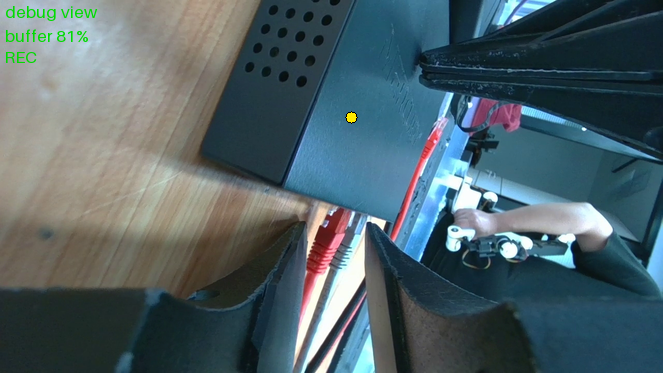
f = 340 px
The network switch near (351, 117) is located seven centimetres from the end effector's fingertips.
